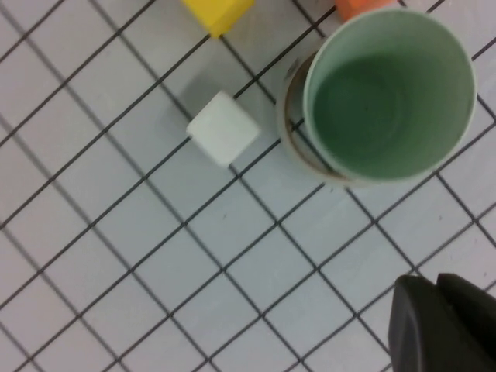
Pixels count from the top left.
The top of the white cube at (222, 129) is twenty-seven millimetres above the work surface.
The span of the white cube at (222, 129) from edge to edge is thirty-six millimetres.
